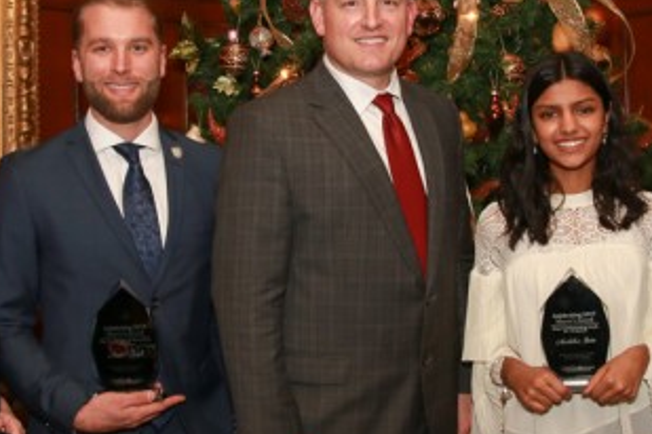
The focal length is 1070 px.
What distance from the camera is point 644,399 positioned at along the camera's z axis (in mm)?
2489

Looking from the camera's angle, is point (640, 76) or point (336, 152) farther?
point (640, 76)

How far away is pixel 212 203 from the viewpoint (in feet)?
8.49

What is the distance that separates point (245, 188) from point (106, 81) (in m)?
0.48

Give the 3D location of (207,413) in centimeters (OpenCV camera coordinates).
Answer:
(-28, 47, 254)

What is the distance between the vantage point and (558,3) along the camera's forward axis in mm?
3749

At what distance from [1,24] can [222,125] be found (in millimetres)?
1033

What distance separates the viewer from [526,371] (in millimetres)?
2454

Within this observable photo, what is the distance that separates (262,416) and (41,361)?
52 cm

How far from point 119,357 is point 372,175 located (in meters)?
0.67

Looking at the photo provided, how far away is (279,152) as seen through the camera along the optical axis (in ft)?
7.61

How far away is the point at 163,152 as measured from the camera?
259cm

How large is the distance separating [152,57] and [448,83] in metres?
1.37

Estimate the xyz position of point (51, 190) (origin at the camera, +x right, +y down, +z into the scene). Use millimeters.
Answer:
(-624, -60, 2443)

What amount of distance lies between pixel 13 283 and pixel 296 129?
726mm

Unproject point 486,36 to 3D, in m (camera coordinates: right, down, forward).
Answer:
(0.56, -0.63, 3.71)

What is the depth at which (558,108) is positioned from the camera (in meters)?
2.54

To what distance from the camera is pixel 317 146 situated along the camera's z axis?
2347mm

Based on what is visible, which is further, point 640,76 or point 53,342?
point 640,76

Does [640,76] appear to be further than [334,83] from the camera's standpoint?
Yes

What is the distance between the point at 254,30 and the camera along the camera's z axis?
13.1 feet
